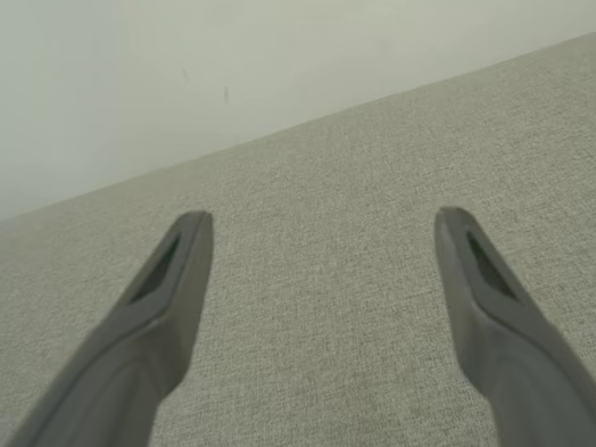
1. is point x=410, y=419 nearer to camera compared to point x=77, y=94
yep
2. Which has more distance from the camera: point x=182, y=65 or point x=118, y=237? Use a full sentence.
Comparing point x=118, y=237 with point x=182, y=65, the object at greater depth is point x=182, y=65.
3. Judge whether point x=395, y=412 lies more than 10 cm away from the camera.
yep
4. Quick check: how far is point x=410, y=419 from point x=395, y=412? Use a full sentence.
The real-world distance between point x=410, y=419 and point x=395, y=412 is approximately 0.7 cm.
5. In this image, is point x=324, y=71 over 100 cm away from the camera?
nope
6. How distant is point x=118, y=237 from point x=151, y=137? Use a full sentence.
The real-world distance between point x=151, y=137 and point x=118, y=237 is approximately 29.7 cm.
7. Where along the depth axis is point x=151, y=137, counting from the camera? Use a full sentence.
The estimated depth of point x=151, y=137 from the camera is 67.5 cm.
